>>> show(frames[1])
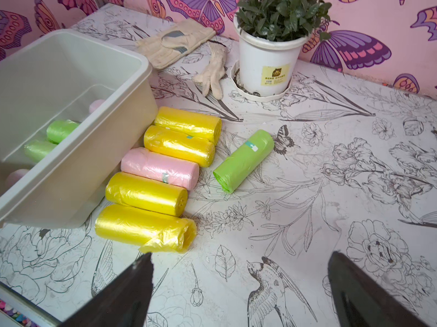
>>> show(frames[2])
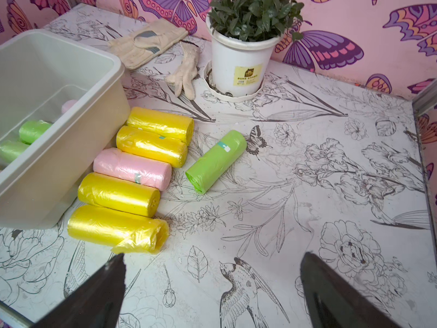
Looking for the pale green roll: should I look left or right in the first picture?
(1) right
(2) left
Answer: (2) left
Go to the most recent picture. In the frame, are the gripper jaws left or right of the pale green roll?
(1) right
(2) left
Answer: (1) right
